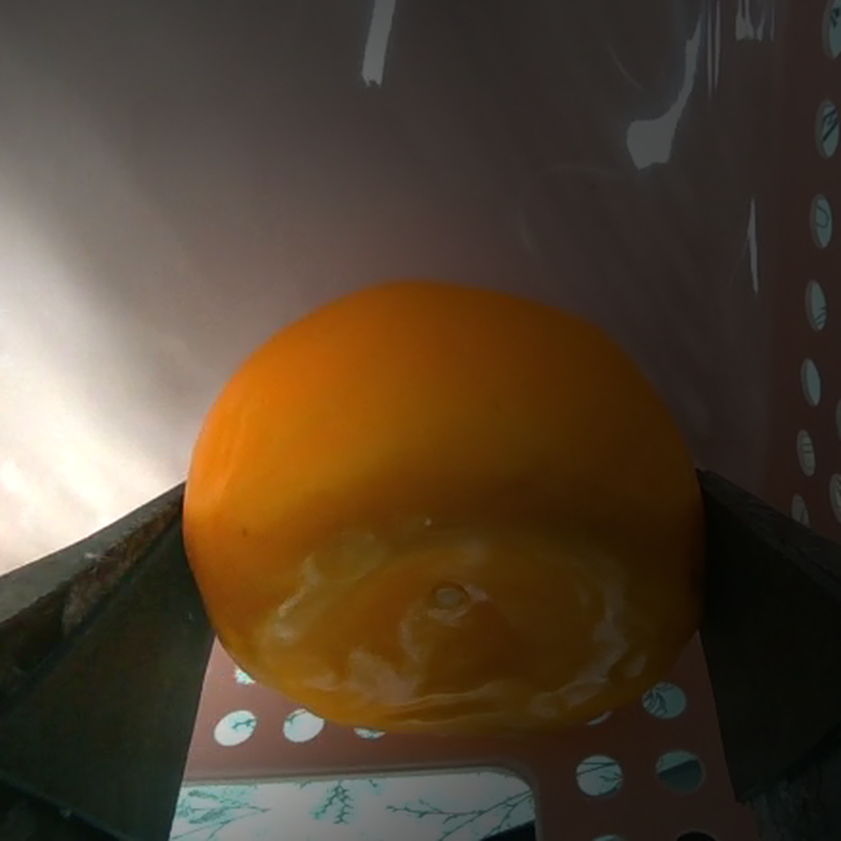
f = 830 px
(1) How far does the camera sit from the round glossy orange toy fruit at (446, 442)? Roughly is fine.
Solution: 4 inches
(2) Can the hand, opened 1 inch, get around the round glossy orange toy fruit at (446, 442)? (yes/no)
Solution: no
